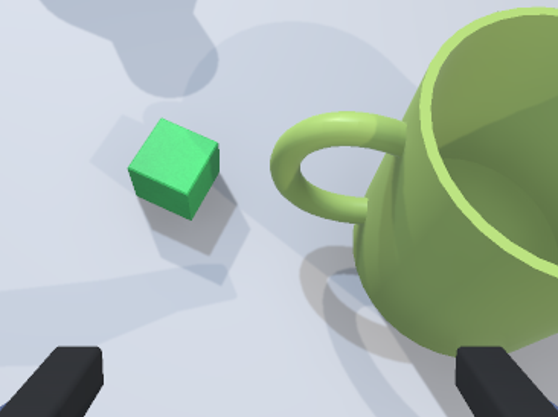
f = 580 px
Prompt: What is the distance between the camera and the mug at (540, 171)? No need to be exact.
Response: Roughly 9 in.

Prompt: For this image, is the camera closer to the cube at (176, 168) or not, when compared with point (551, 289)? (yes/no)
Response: No.

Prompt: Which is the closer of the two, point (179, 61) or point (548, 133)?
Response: Point (548, 133).

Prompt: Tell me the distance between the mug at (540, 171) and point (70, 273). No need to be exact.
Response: Roughly 7 in.

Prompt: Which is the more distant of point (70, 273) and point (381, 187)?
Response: Point (70, 273).

